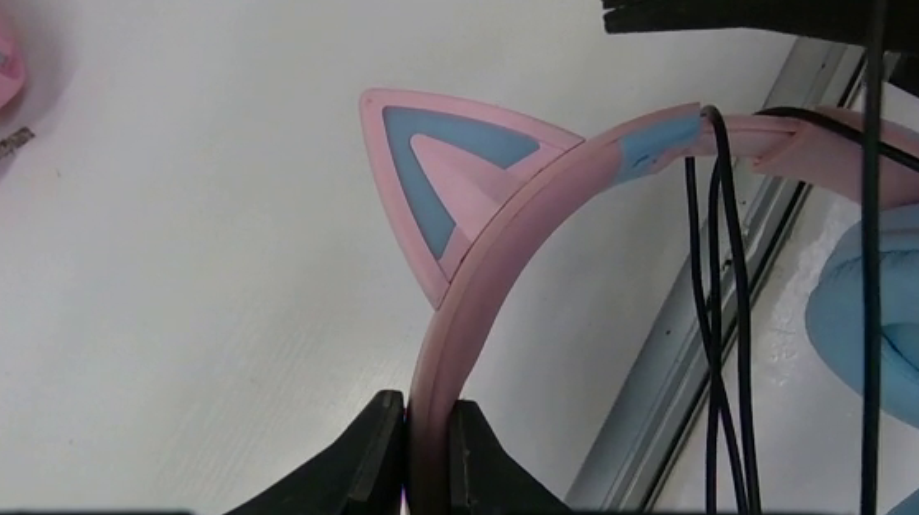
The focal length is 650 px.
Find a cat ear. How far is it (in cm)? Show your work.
Position in the image: (450, 158)
Endpoints: (363, 96), (497, 212)
Size in pixels = √((497 - 363)² + (212 - 96)²) = 177 px
Actual size ≈ 4.1 cm
Distance from the camera = focal length × actual size / size in pixels = 650 × 4.1 / 177 = 15.1 cm
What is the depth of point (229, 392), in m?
0.368
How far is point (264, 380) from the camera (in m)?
0.368
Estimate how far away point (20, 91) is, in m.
0.386
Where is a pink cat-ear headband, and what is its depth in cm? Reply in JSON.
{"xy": [476, 180], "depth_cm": 14.8}
